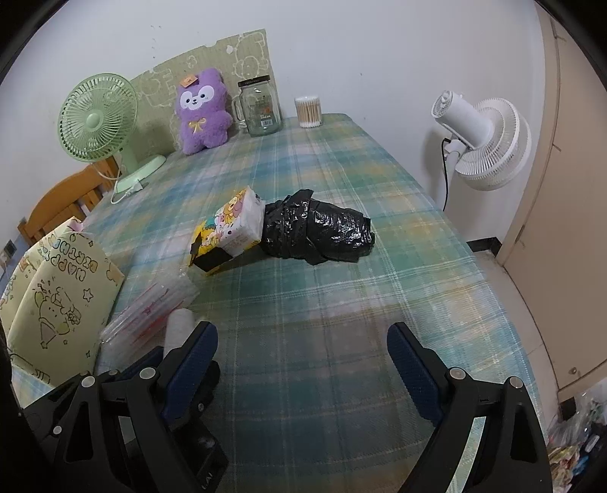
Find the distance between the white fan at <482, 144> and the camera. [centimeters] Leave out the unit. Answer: 40
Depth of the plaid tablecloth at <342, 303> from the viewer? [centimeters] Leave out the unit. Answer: 16
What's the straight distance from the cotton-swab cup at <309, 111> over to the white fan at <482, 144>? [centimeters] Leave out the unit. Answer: 44
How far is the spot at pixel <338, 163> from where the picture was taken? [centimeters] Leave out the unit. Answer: 31
